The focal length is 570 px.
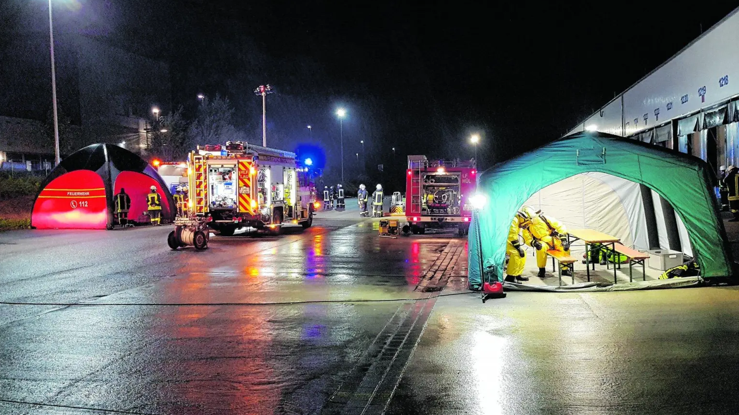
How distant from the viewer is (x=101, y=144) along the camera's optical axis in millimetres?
24963

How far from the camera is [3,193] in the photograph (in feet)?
105

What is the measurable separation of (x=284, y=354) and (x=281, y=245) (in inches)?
443

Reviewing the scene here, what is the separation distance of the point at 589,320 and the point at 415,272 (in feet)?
16.0

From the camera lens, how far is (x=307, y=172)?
974 inches

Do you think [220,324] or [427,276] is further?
[427,276]

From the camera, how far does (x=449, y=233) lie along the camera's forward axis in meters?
21.2

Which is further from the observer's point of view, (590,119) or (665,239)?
(590,119)

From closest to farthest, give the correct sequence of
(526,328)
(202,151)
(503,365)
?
(503,365) → (526,328) → (202,151)

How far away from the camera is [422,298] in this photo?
9026mm

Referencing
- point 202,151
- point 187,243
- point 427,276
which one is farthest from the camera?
point 202,151

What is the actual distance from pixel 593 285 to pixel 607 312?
1.65 meters

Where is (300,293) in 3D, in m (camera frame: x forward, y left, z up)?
(9.43, 1.14, -1.41)

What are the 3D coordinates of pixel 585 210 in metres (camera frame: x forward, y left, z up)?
(13.00, -4.90, -0.06)

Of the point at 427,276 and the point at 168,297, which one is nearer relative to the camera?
the point at 168,297

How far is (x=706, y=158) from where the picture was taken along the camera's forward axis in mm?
23515

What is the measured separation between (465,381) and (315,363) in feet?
5.03

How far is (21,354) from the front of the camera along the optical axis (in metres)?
6.16

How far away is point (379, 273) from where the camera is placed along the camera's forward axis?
1158cm

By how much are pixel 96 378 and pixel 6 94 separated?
50.8m

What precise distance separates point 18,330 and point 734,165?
23.1 metres

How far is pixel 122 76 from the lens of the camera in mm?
56622

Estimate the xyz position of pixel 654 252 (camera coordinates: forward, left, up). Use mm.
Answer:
(10964, -5449, -861)
